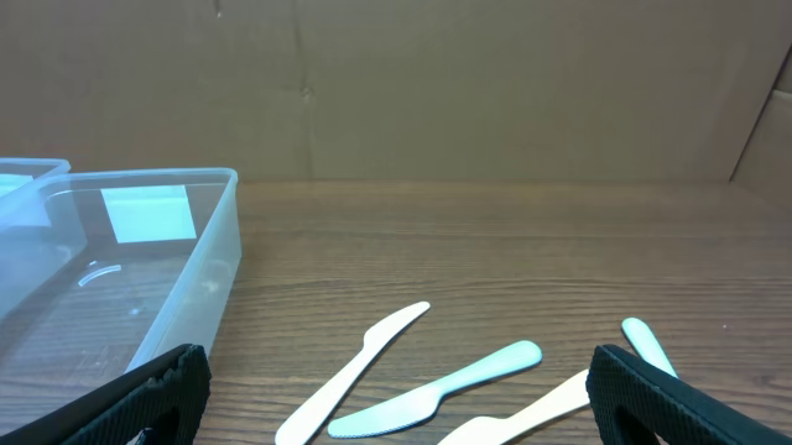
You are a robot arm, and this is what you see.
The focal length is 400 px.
| the light blue plastic knife located at column 391, row 415 z-depth | 0.275 m. |
| the white plastic utensil located at column 389, row 331 depth (from camera) | 0.346 m. |
| Up/down (gripper camera) from the gripper's centerline to the light blue plastic knife located at column 391, row 415 | Down. |
